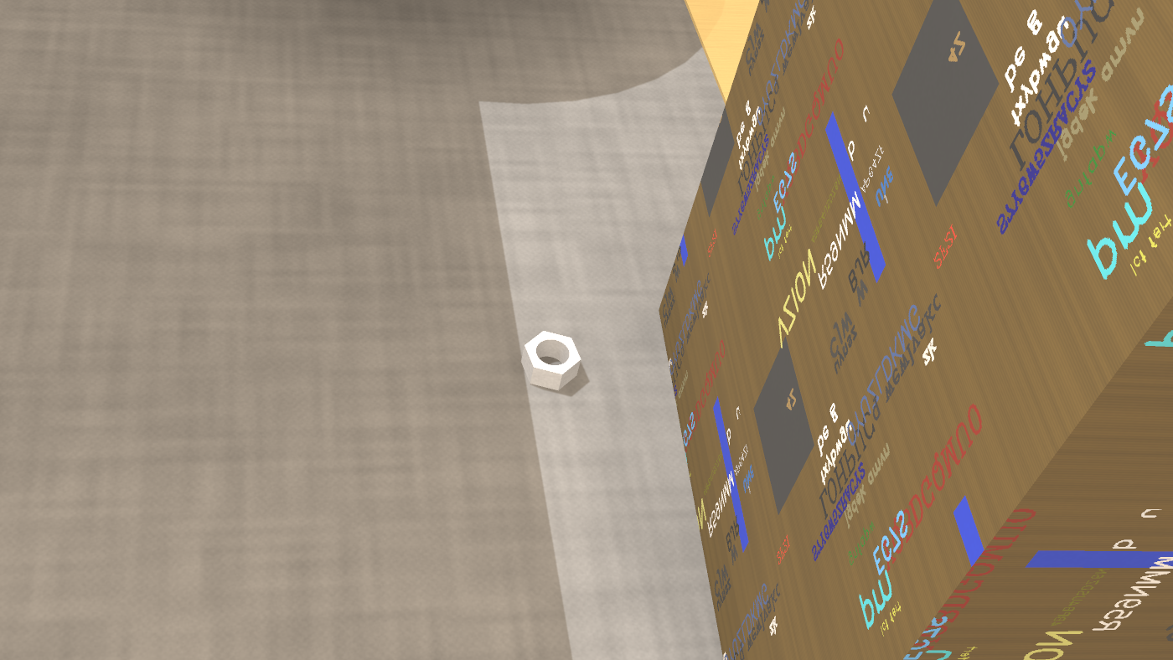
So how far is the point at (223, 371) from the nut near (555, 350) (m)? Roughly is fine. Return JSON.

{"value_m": 0.08}

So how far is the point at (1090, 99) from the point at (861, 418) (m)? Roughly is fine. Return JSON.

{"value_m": 0.08}

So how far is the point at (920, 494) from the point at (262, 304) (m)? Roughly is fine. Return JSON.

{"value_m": 0.19}

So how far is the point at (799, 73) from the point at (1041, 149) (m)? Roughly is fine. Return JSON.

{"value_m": 0.09}

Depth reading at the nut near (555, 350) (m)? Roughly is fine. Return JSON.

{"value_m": 0.34}

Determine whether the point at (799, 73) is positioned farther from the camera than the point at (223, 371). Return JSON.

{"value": false}

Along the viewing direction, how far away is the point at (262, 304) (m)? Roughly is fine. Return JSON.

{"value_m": 0.34}

